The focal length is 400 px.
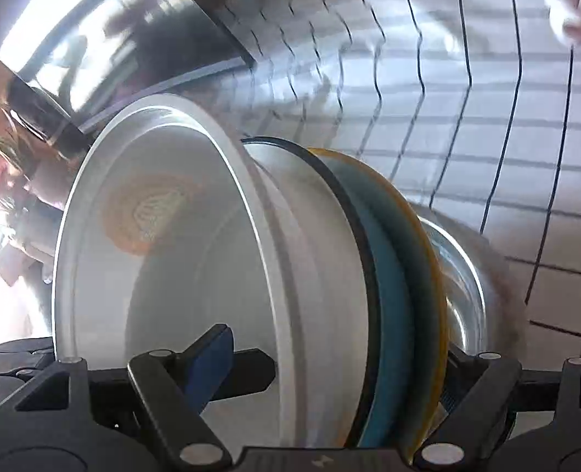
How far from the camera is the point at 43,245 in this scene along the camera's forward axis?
2.481 feet

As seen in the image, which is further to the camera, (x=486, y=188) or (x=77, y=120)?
(x=77, y=120)

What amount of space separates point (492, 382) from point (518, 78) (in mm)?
326

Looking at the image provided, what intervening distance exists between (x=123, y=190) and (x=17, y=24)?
2.469ft

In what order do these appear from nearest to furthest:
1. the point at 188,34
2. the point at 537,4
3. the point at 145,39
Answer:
the point at 537,4
the point at 188,34
the point at 145,39

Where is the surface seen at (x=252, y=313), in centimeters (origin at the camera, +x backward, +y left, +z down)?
(-15.3, 1.5, 2.9)

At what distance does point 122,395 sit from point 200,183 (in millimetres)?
89

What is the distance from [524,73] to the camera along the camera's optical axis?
0.30 meters

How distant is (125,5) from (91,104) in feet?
1.40

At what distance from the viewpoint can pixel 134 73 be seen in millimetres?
583

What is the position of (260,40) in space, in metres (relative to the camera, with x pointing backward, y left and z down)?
(-0.492, 0.042, -0.254)

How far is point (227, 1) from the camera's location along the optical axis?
0.45m

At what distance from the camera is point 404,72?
1.199 ft

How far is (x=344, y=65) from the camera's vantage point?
41.2 centimetres

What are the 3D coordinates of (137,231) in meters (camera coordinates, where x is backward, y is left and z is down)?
(-0.163, 0.064, -0.002)

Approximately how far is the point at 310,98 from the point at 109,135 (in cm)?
35.4

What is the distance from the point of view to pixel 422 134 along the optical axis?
35.2 cm

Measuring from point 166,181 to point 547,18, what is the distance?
1.065 feet

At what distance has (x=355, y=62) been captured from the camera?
1.315 ft

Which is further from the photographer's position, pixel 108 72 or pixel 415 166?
pixel 108 72

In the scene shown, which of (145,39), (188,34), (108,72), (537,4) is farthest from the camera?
(108,72)

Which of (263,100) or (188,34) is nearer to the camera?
(188,34)

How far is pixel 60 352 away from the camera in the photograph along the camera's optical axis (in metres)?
0.15
